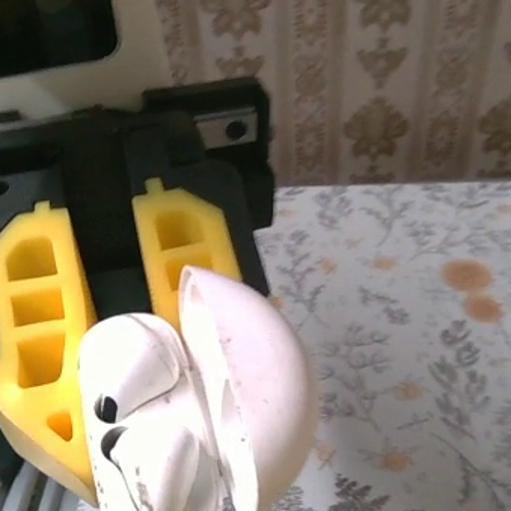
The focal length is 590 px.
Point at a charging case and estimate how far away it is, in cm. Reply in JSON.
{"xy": [243, 397], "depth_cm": 9.0}
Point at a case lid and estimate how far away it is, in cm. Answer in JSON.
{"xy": [246, 351], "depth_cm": 9.4}
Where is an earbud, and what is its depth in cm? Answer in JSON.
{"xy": [156, 452], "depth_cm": 9.5}
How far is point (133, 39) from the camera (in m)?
0.150
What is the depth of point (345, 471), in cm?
36.3
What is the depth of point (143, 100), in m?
0.162
